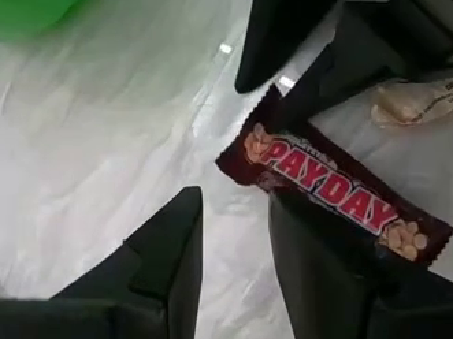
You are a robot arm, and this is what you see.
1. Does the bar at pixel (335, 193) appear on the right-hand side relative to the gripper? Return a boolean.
True
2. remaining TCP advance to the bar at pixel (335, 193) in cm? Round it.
7
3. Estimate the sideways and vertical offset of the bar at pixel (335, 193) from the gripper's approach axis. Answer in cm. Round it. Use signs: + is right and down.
[5, 3]
